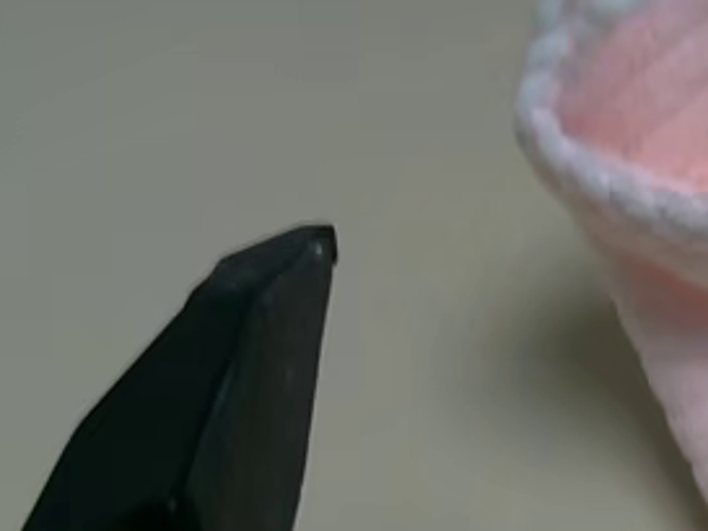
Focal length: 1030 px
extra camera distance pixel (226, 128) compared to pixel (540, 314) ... 0.109 meters
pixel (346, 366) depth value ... 0.313 meters
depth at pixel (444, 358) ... 0.310 meters
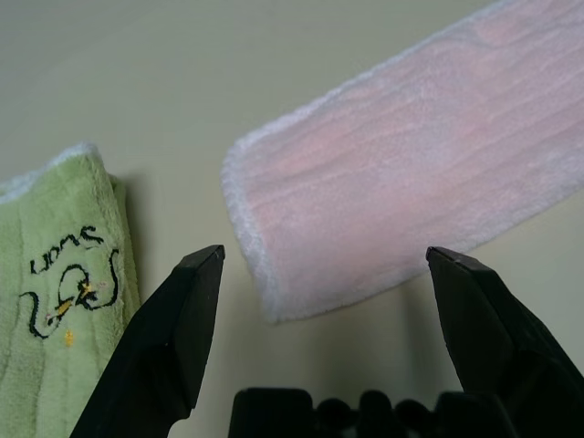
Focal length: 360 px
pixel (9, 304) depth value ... 0.159 meters
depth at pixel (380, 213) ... 0.182 meters
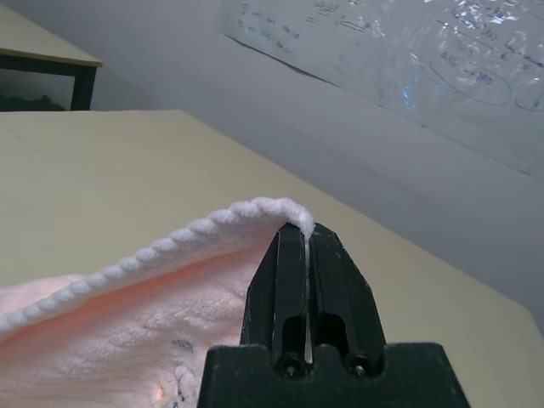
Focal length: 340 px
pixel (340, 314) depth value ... 0.079 meters
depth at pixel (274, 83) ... 1.350 meters
